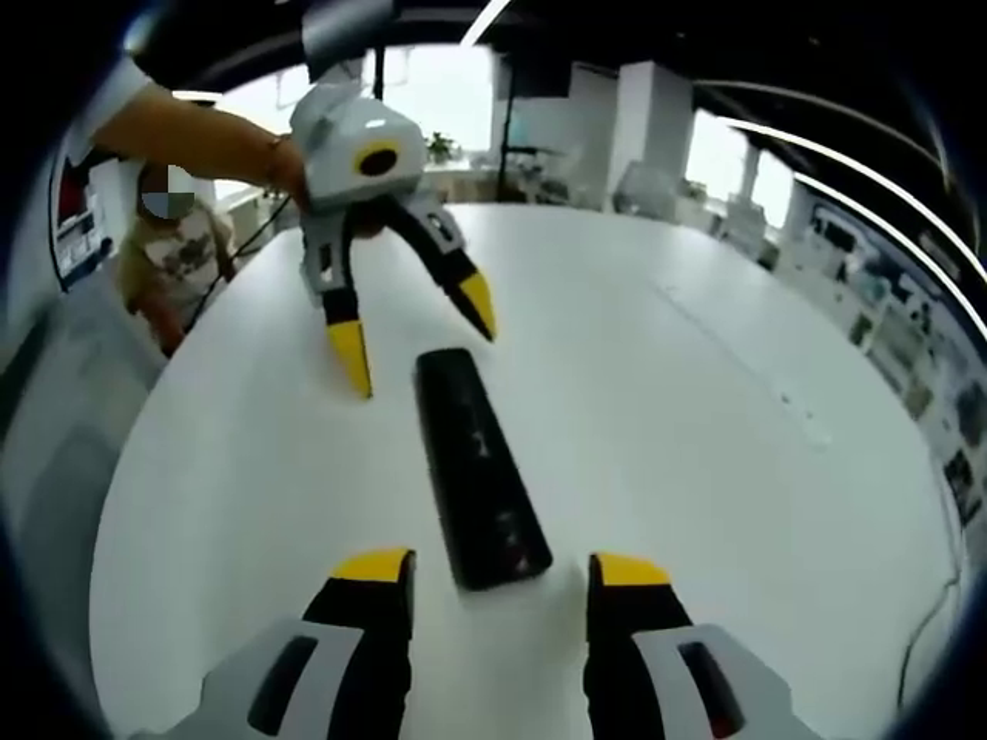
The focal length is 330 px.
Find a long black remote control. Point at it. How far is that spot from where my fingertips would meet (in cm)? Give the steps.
Where the fingertips would meet: at (524, 526), depth ≈ 12.8 cm
Long black remote control: at (495, 540), depth ≈ 12.7 cm
Ahead = object depth - fingertip depth = 12.7 - 12.8 = -0.1 cm
Right of the fingertips ≈ -1.2 cm
Down from the fingertips ≈ 0.6 cm
Distance = √(ahead² + right² + down²) = √((-0.1)² + (-1.2)² + 0.6²) = 1.3 cm
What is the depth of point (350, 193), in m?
0.161
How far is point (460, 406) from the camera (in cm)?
18.1
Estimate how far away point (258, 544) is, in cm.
11.9
